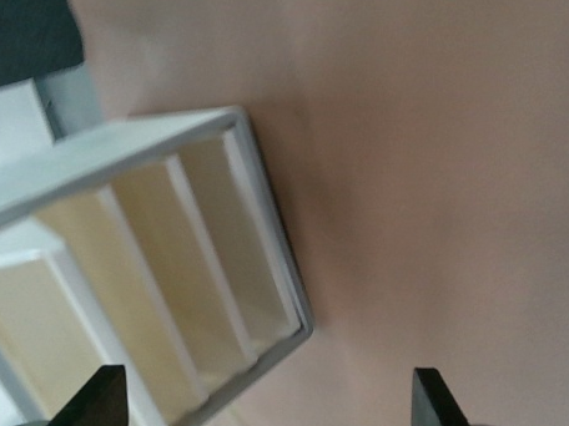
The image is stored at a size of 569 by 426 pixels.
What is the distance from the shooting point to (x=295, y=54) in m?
0.394

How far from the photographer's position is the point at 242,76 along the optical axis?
467 millimetres

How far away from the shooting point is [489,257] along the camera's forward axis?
13.00 inches

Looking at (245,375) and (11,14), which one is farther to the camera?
(11,14)

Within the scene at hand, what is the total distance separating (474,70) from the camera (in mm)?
278

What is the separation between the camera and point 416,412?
0.145m

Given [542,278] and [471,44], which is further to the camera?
[542,278]

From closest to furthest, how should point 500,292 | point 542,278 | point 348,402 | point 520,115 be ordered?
point 520,115 < point 542,278 < point 500,292 < point 348,402

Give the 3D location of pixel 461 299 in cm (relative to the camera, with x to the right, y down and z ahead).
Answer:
(13.7, 6.7, 37.0)

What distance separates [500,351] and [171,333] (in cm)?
29.8

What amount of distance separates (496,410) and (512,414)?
0.015 metres

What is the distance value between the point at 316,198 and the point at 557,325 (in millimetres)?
229

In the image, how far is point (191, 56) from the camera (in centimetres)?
52.4

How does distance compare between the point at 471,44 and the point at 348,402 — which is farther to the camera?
the point at 348,402

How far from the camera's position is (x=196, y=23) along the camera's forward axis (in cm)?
48.8

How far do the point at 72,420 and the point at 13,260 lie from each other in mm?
239

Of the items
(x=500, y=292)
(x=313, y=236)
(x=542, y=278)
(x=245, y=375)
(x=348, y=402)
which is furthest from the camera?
(x=348, y=402)

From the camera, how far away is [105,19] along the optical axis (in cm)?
65.7

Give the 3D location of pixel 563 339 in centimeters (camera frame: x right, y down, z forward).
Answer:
(18.4, 8.4, 31.1)

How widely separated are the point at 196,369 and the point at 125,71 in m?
0.420

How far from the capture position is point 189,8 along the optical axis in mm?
486

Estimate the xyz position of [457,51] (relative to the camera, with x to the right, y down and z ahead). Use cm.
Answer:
(10.2, -9.6, 28.2)

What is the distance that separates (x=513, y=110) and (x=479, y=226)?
0.285 ft
